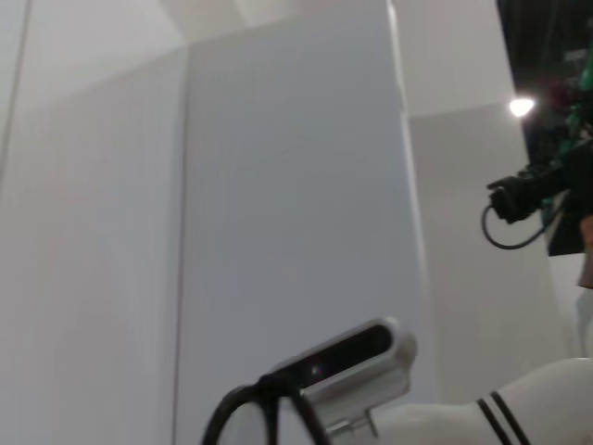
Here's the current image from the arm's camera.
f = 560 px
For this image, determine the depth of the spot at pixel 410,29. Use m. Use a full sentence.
The range from the camera to the spot at pixel 410,29 is 2.35 m.

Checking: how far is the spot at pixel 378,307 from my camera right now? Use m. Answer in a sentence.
The distance from the camera to the spot at pixel 378,307 comes out to 0.81 m.

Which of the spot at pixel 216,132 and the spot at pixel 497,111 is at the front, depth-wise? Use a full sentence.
For the spot at pixel 216,132 versus the spot at pixel 497,111, closer to the camera is the spot at pixel 216,132.

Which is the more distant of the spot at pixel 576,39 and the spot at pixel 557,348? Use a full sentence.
Of the spot at pixel 576,39 and the spot at pixel 557,348, the one farther from the camera is the spot at pixel 576,39.

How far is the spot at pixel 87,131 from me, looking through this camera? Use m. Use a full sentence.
The spot at pixel 87,131 is at a depth of 0.74 m.

